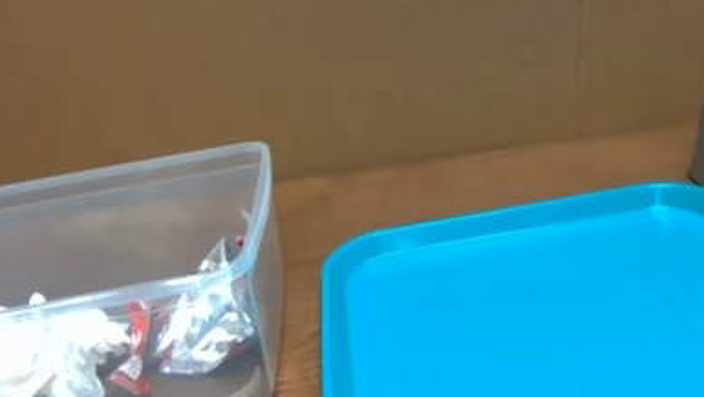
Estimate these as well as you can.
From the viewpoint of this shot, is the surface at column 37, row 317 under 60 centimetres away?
yes
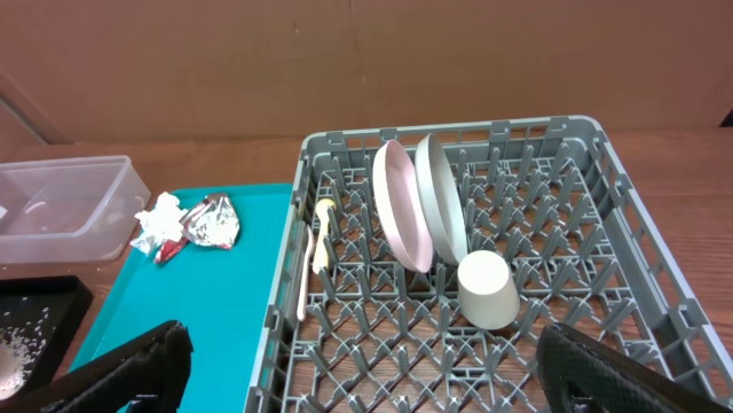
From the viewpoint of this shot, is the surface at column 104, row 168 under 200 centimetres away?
yes
